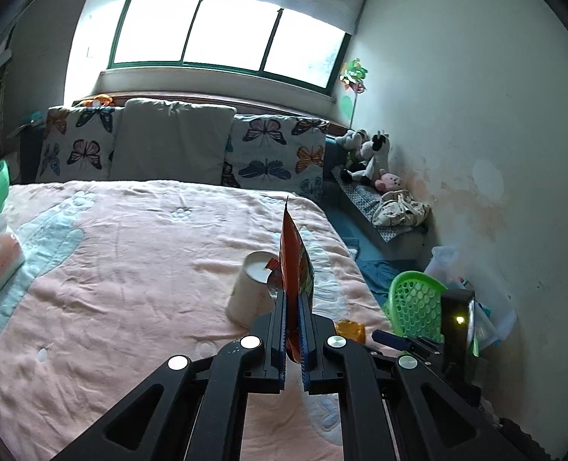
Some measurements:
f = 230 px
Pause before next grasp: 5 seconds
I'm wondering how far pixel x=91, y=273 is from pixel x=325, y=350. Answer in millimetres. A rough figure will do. It's about 349 millimeters.
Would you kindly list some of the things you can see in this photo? I can see a window, butterfly-patterned cushions, stuffed toys, a plastic basket, a white cylindrical object and a black gripper.
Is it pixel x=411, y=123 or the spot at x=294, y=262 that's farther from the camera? Pixel x=411, y=123 is deeper.
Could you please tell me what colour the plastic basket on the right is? The plastic basket is green.
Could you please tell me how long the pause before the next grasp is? The pause before the next grasp is 5 seconds.
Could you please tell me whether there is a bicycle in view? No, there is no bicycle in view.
